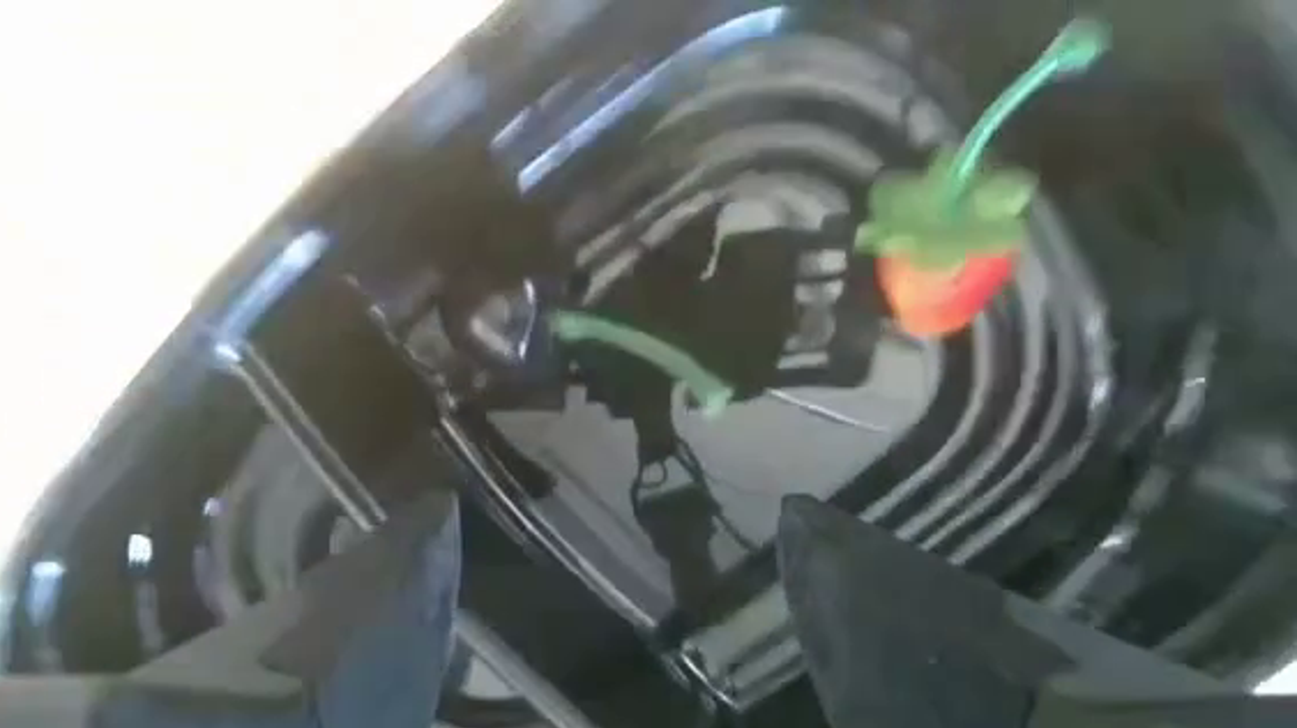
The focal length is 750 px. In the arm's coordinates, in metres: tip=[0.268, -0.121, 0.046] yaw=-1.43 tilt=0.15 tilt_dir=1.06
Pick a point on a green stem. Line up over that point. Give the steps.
Green stem: pixel (577, 325)
Spot straight below the gripper: (634, 435)
Gap right in the picture ≈ -0.012 m
Gap up in the picture ≈ 0.023 m
Picture right, in the arm's axes = (cos(yaw), sin(yaw)) = (cos(-1.43), sin(-1.43)) = (0.140, -0.990)
Picture up, in the arm's axes = (-sin(yaw), cos(yaw)) = (0.990, 0.140)
Move = gap right · picture right + gap up · picture up = -0.012 · (0.140, -0.990) + 0.023 · (0.990, 0.140) = (0.021, 0.015) m
New position = tip + move = (0.268, -0.121) + (0.021, 0.015) = (0.289, -0.106) m
Length of the move = √(0.021² + 0.015²) = 0.026 m
Lined up to begin with (within 0.02 m)? 0.026 ≥ 0.02, so no
